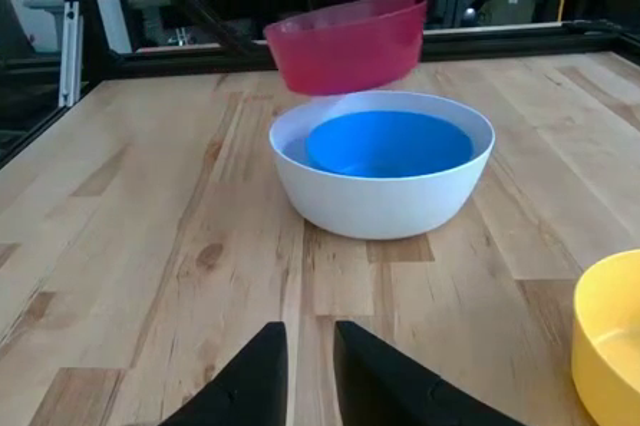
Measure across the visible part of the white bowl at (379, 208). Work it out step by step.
Actual span ≈ 13.6 cm
Edges: (277, 164), (484, 164)
Span in the image = 484 - 277 = 207 px
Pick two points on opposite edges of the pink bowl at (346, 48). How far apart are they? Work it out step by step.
Actual span ≈ 10.2 cm
Edges: (275, 62), (422, 33)
Span in the image = √((422 - 275)² + (62 - 33)²) = 150 px
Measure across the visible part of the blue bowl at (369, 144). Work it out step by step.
Actual span ≈ 12.6 cm
Edges: (307, 144), (471, 144)
Span in the image = 471 - 307 = 164 px
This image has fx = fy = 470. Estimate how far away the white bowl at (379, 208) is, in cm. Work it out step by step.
Depth = focal length × actual span / span in the image = 470 × 13.6 / 207 = 30.9 cm
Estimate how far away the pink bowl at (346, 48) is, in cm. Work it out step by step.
Depth = focal length × actual span / span in the image = 470 × 10.2 / 150 = 32.0 cm
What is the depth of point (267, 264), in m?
0.33
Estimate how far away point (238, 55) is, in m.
0.71
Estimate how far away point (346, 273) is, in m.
0.31
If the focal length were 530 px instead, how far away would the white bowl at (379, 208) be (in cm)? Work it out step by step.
Depth = focal length × actual span / span in the image = 530 × 13.6 / 207 = 34.8 cm
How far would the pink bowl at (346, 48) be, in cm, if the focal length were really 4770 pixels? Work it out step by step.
Depth = focal length × actual span / span in the image = 4770 × 10.2 / 150 = 324.4 cm
